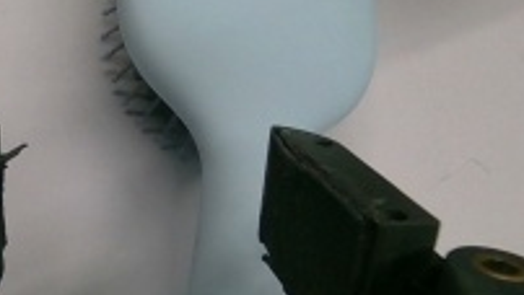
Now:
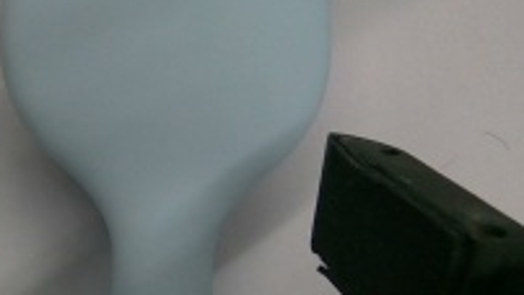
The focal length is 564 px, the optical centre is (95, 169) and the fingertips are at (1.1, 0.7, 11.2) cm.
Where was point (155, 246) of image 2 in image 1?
[245, 157]
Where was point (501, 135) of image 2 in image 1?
[482, 164]
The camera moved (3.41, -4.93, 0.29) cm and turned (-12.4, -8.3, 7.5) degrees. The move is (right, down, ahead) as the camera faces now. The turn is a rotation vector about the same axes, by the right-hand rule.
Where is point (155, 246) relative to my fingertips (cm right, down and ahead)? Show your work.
In image 1: (245, 157)
Lens distortion: small
With the camera's turn undone = (245, 157) rotated by (12.4, 8.3, -7.5) degrees = (332, 1)
Disparity in y = 1 - 246 = -245 px
Pixels from centre = 1 - 169 = -168 px
Depth = (focal length * move down - pixels from centre * move ahead) / disparity = (564 * (-4.93) - (-168) * 0.29) / (-245) = (-2780.52 - (-48.72)) / (-245) = -2731.8 / (-245) = 11.2 cm
Right of the camera = (x - centre x) * depth / focal length = (155 - 95) * 11.2 / 564 = 1.2 cm
Down from the camera = (y - centre y) * depth / focal length = (246 - 169) * 11.2 / 564 = 1.5 cm
Offset = (right, down, depth) - fingertips = (1.2, 1.5, 11.2) - (1.1, 0.7, 11.2) = (0.1, 0.8, 0.0) cm
Is that point where the fingertips would close? yes
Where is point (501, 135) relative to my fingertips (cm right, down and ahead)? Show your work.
In image 1: (482, 164)
Lens distortion: small
With the camera's turn undone = (482, 164) rotated by (12.4, 8.3, -7.5) degrees = (622, -35)
Disparity in y = -35 - 135 = -170 px
Pixels from centre = -35 - 169 = -204 px
Depth = (focal length * move down - pixels from centre * move ahead) / disparity = (564 * (-4.93) - (-204) * 0.29) / (-170) = (-2780.52 - (-59.16)) / (-170) = -2721.36 / (-170) = 16.0 cm
Right of the camera ≈ 11.7 cm
Down from the camera ≈ -1.0 cm
Offset = (right, down, depth) - fingertips = (11.7, -1.0, 16.0) - (1.1, 0.7, 11.2) = (10.6, -1.7, 4.8) cm
Is that point where the fingertips would close? no
